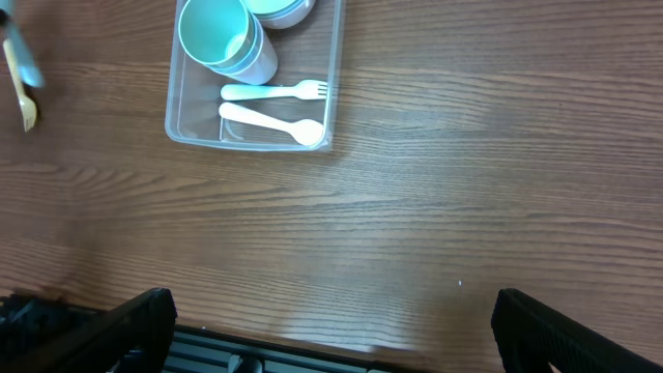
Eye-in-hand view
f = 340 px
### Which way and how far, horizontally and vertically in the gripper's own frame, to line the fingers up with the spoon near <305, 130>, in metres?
0.032 metres to the left / 0.042 metres down

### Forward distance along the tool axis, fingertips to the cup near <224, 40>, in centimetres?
34.7 centimetres

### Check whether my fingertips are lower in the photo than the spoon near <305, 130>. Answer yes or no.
yes

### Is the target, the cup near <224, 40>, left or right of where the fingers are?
left

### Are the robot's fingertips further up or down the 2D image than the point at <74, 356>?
up

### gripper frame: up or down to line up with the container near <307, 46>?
up

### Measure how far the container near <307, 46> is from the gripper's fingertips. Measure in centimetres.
41.5 centimetres

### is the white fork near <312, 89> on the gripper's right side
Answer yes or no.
no

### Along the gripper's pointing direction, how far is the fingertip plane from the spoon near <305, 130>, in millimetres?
345 millimetres

